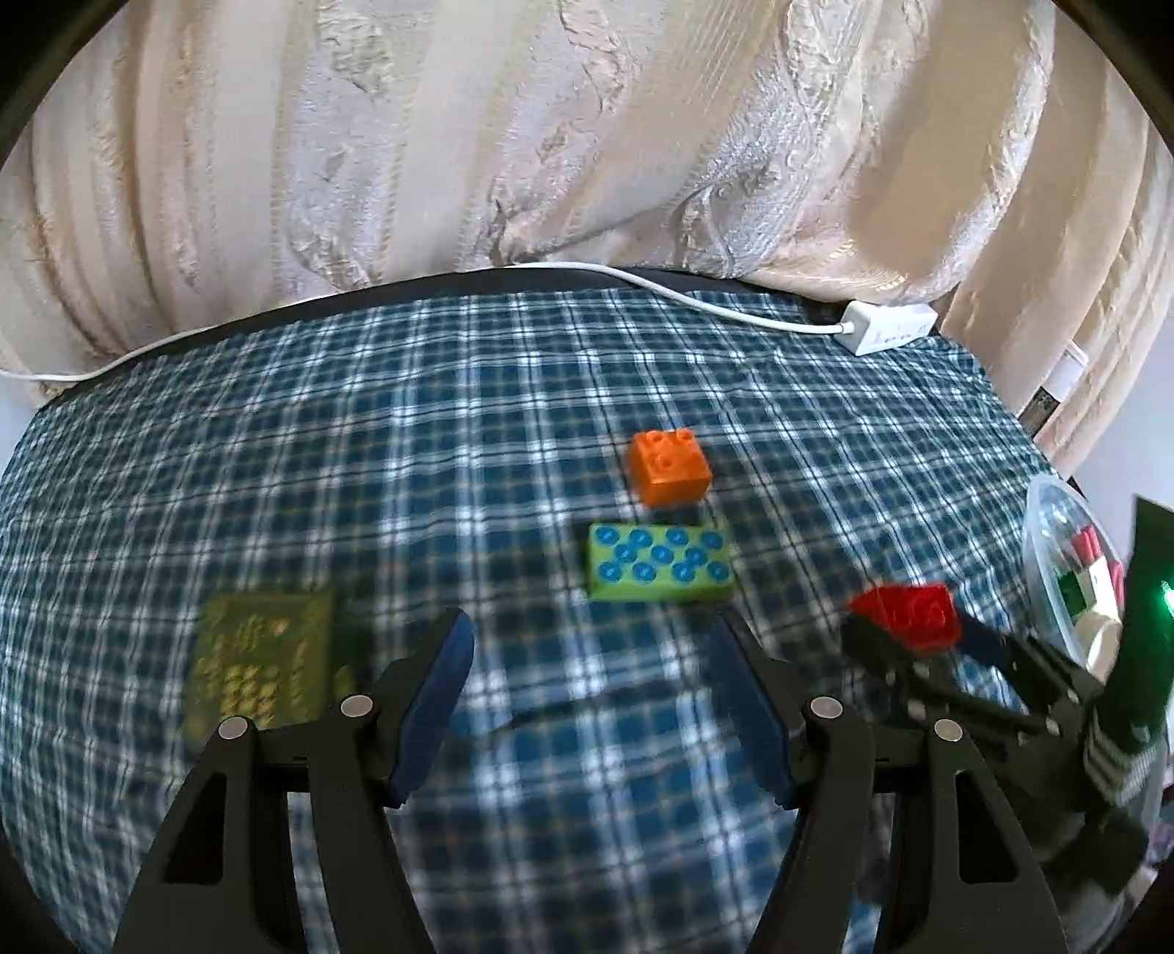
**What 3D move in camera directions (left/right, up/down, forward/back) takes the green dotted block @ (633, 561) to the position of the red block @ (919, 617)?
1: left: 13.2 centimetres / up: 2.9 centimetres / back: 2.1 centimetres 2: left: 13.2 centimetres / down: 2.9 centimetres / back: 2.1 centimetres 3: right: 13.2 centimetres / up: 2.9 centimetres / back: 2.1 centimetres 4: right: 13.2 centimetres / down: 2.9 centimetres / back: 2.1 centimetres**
4

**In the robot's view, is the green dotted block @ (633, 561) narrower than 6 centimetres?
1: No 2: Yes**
2

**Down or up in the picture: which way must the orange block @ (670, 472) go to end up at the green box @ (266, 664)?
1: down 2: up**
1

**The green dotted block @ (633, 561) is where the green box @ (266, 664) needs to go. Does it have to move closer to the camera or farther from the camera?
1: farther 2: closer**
1

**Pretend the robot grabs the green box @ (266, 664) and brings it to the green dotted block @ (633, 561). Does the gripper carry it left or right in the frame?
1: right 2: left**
1

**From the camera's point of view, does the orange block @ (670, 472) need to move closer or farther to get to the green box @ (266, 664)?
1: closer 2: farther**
1

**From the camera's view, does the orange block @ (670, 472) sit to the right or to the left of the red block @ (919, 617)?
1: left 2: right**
1

